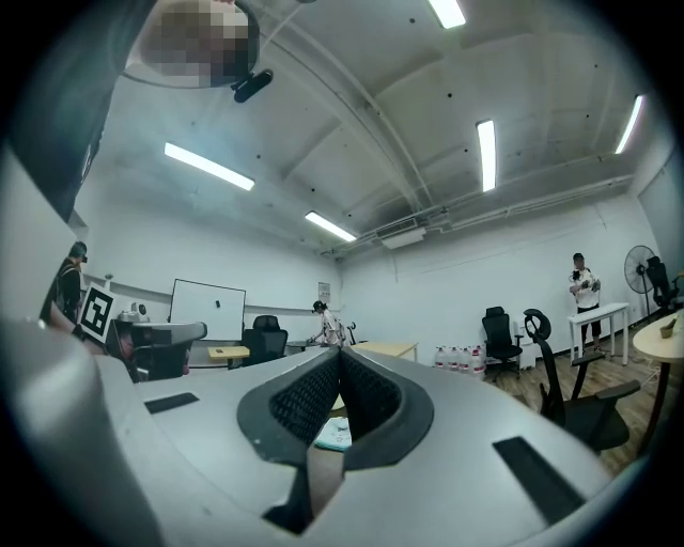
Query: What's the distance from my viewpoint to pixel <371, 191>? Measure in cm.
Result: around 297.3 centimeters
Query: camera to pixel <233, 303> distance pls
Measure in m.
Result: around 2.533 meters
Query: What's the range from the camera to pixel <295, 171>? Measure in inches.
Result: around 89.2 inches
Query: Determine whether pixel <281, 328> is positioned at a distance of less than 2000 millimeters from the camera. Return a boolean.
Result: false
